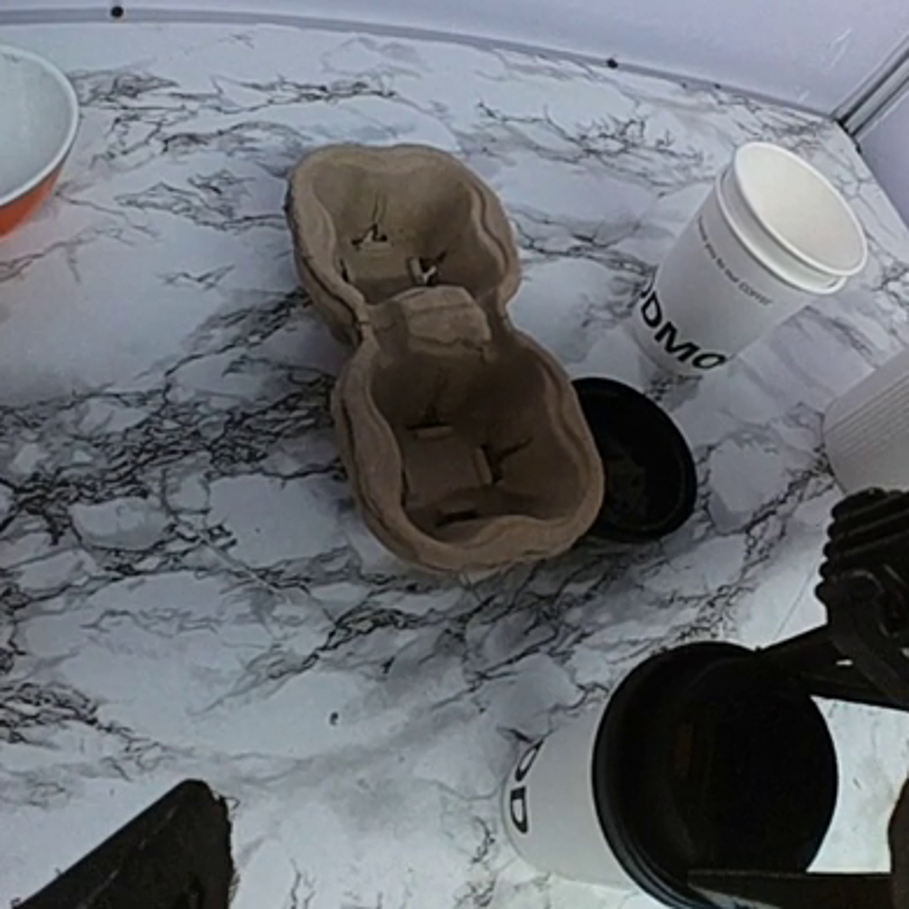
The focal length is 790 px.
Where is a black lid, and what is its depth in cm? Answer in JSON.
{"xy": [642, 446], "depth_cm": 41.4}
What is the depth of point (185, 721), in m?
0.258
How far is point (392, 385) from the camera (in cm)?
32.7
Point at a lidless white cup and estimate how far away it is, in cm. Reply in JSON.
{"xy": [772, 243], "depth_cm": 35.7}
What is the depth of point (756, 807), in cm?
21.3
